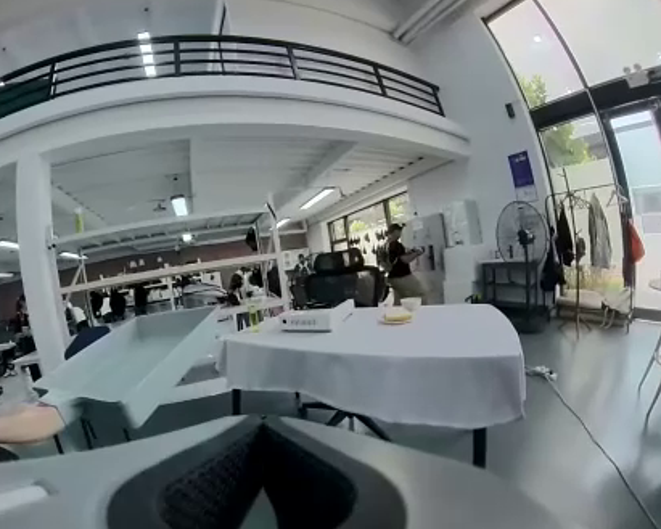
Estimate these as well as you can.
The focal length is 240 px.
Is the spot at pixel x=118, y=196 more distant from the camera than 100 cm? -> Yes.
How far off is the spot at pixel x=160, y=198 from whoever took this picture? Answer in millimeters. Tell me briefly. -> Seen from the camera, the spot at pixel x=160, y=198 lies at a depth of 3403 mm.
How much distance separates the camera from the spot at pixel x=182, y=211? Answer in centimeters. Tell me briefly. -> Along the camera's viewing axis, the spot at pixel x=182, y=211 is 329.8 cm out.
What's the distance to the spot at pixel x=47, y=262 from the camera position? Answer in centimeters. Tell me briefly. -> Measured from the camera, the spot at pixel x=47, y=262 is 109.5 cm away.
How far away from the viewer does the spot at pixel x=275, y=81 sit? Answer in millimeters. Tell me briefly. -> The estimated depth of the spot at pixel x=275, y=81 from the camera is 2001 mm.
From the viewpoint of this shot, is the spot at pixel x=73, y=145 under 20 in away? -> No.
